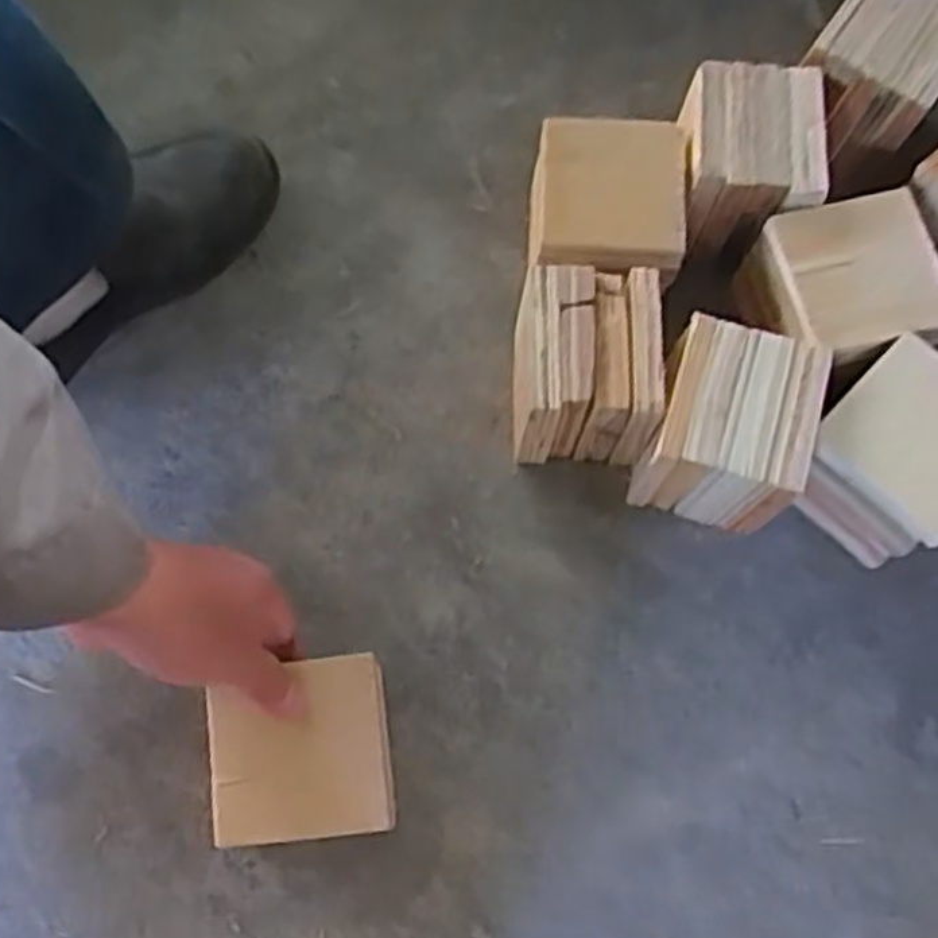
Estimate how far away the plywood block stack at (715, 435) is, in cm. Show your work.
Edges: (760, 329), (705, 526)
Real span ≈ 12.5 cm
Span in the image = sqrt((760 - 705)^2 + (526 - 329)^2) = 205 px
Focal length ≈ 990 px
Depth = focal length * real span / span in the image = 990 * 12.5 / 205 = 60.4 cm
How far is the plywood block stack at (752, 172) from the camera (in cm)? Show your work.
Edges: (714, 61), (714, 258)
Real span ≈ 13.3 cm
Span in the image = 258 - 61 = 197 px
Depth = focal length * real span / span in the image = 990 * 13.3 / 197 = 66.8 cm
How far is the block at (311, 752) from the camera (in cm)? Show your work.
Edges: (299, 660), (299, 843)
Real span ≈ 9.6 cm
Span in the image = 843 - 660 = 183 px
Depth = focal length * real span / span in the image = 990 * 9.6 / 183 = 51.9 cm
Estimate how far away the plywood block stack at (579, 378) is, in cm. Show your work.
Edges: (587, 266), (587, 461)
Real span ≈ 12.2 cm
Span in the image = 461 - 266 = 195 px
Depth = focal length * real span / span in the image = 990 * 12.2 / 195 = 61.9 cm
